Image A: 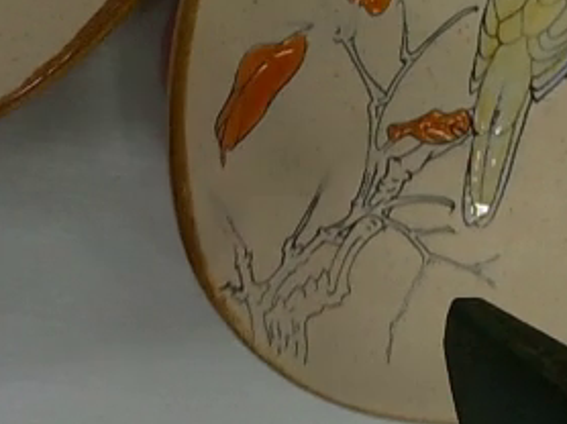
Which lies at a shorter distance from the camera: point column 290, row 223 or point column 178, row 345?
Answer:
Point column 290, row 223.
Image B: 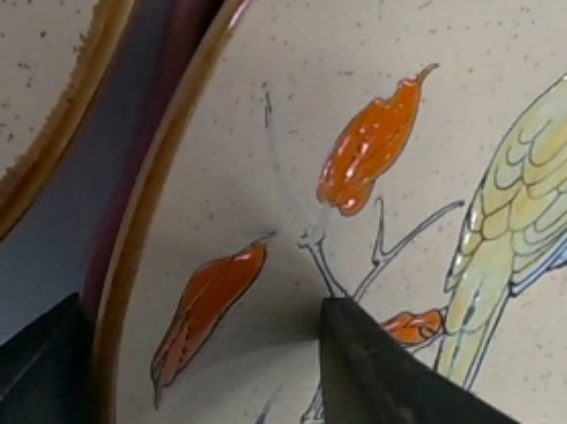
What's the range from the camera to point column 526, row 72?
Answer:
Approx. 13.6 cm.
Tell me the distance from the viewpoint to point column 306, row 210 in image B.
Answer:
Approx. 12.6 cm.
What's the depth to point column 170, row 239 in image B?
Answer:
Approx. 11.5 cm.
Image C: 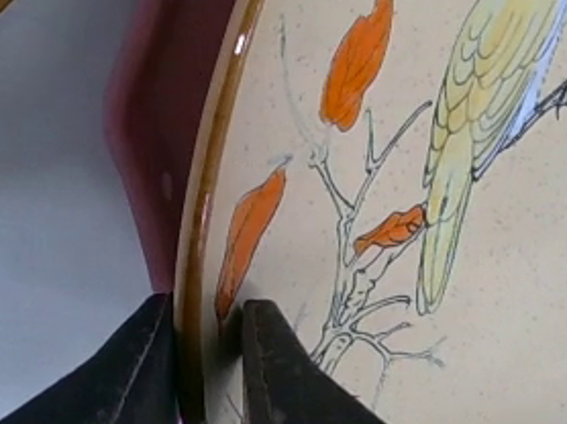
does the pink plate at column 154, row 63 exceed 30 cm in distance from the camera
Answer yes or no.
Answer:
No.
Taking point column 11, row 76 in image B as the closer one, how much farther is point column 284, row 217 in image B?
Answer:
Approx. 2.7 cm.
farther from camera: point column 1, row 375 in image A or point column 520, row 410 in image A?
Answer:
Point column 1, row 375 in image A.
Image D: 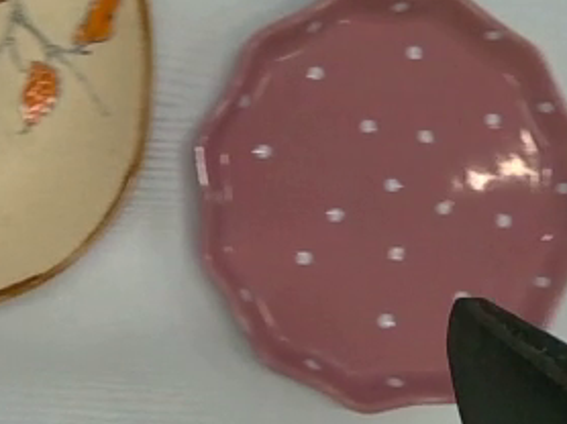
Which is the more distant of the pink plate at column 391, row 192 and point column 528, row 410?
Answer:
The pink plate at column 391, row 192.
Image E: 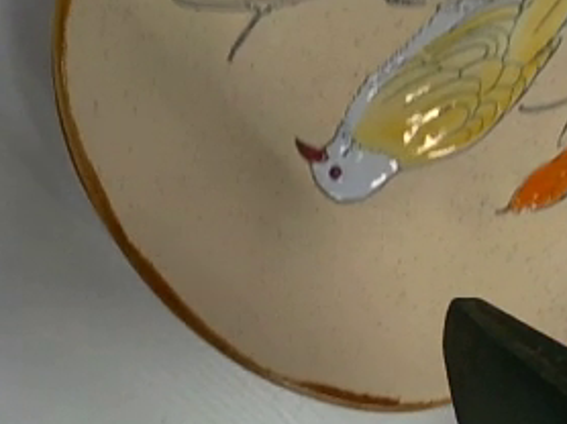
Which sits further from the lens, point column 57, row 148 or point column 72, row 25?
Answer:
Point column 57, row 148.
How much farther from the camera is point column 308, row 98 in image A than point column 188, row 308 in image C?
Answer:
4.2 cm.
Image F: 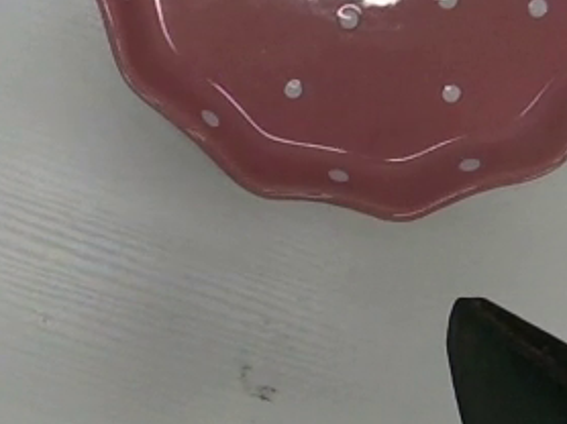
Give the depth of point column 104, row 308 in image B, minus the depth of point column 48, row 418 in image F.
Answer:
-17.4 cm.
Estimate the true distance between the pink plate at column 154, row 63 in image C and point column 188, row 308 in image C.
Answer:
Approx. 6.7 cm.
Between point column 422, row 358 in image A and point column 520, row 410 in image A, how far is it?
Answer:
Approx. 9.9 cm.
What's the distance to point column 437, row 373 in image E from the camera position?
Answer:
Approx. 22.5 cm.
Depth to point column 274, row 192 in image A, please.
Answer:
Approx. 17.6 cm.
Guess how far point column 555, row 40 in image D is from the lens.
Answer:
Approx. 41.4 cm.
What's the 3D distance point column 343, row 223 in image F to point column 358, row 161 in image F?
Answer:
Approx. 2.6 cm.
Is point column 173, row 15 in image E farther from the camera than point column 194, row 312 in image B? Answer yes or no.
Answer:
Yes.
